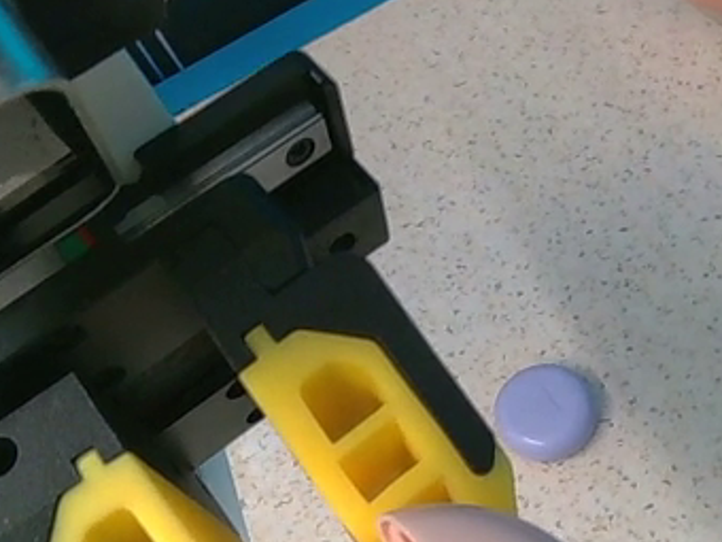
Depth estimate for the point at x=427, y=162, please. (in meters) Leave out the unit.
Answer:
0.549
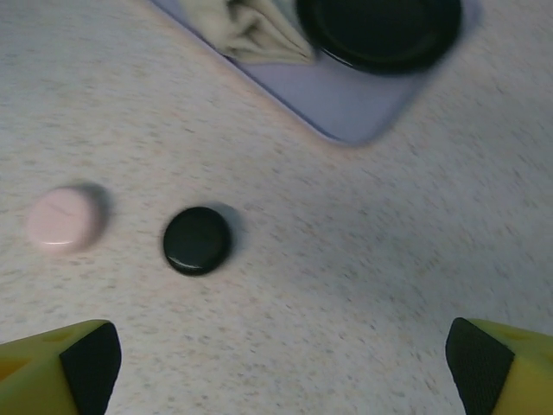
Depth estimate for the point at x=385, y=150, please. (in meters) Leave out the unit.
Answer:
0.275
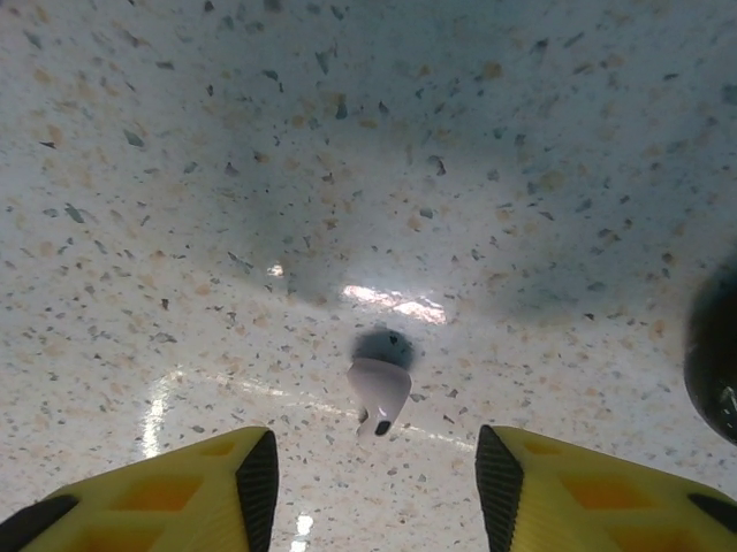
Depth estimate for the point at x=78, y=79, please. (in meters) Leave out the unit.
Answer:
0.089
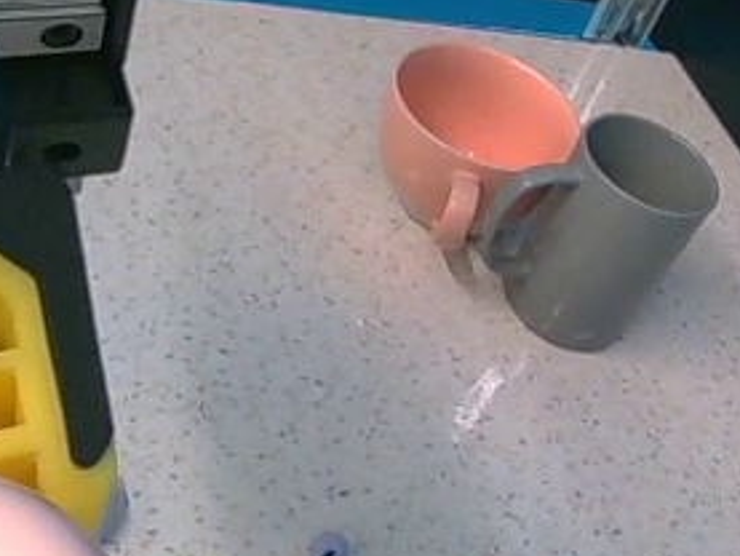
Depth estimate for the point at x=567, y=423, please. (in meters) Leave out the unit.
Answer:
0.558
